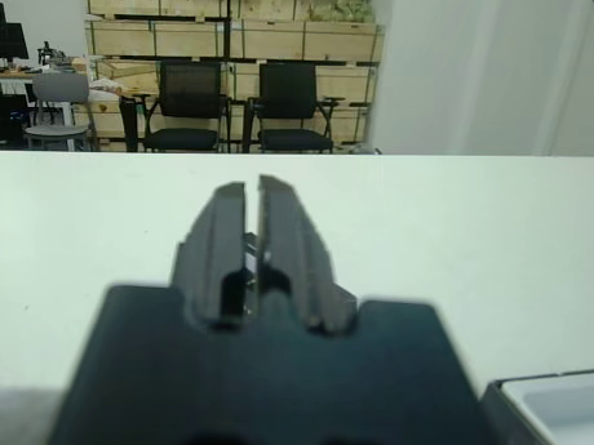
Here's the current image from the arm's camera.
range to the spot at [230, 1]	3.25 m.
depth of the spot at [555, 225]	0.46 m.
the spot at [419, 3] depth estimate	2.64 m.
